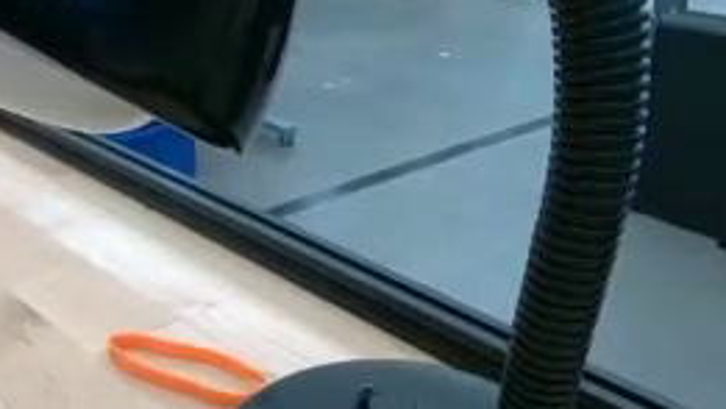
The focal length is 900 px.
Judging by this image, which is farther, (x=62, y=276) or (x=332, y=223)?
(x=332, y=223)

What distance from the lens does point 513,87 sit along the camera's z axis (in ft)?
12.30

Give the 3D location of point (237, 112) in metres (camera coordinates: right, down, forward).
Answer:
(-0.024, -0.017, 0.172)

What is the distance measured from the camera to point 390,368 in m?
0.33

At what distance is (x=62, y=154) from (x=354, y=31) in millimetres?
3998

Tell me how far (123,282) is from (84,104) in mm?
290

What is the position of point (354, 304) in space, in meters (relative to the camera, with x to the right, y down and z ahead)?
(-0.005, 0.048, 0.427)

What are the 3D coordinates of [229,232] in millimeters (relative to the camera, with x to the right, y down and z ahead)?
(-73, 15, 484)

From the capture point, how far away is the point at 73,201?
1.719 feet

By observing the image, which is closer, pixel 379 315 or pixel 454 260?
pixel 379 315

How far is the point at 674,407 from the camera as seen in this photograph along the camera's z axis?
1.147ft

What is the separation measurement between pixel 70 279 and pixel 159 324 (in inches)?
2.58

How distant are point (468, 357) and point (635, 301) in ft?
6.50

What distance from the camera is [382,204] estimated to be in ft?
8.59

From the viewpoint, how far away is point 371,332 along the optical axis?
409mm

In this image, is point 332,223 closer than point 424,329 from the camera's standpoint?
No

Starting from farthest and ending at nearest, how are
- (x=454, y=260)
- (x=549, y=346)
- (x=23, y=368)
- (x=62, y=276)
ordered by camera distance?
(x=454, y=260) → (x=62, y=276) → (x=23, y=368) → (x=549, y=346)

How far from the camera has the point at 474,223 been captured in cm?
252.5

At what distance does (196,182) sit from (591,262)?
33.7cm

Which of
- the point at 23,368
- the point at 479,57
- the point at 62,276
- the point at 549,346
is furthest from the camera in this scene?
the point at 479,57

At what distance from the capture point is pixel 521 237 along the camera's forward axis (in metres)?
2.46

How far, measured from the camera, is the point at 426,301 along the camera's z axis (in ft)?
1.36

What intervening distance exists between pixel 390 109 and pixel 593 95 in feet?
10.62
